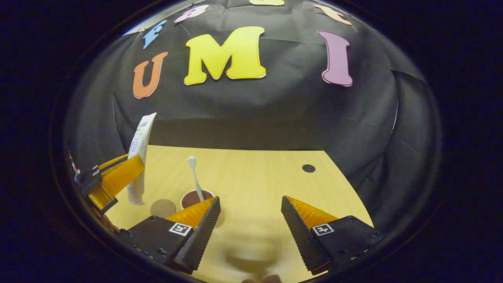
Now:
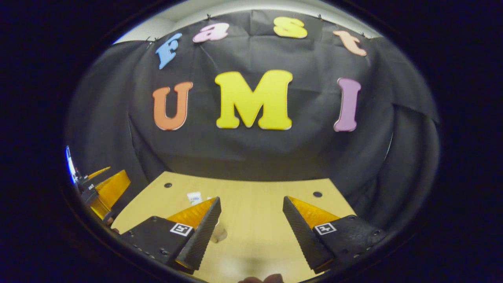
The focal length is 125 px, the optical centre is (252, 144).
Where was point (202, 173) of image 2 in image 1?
[174, 140]
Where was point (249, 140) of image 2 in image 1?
[217, 93]
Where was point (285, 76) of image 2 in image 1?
[256, 29]
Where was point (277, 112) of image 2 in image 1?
[247, 60]
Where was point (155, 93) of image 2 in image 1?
[135, 68]
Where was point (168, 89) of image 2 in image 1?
[147, 62]
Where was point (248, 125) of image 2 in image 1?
[216, 77]
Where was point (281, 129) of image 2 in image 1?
[254, 78]
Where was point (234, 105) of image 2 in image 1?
[201, 61]
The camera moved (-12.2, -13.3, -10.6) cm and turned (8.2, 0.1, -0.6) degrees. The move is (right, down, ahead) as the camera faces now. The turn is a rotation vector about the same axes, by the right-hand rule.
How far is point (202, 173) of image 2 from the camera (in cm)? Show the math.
In image 1: (174, 140)
Lens distortion: too large to triangulate
Depth by eye ≈ 65.6 cm
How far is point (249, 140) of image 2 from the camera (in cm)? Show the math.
In image 1: (217, 93)
Lens distortion: too large to triangulate
Depth by eye ≈ 56.2 cm
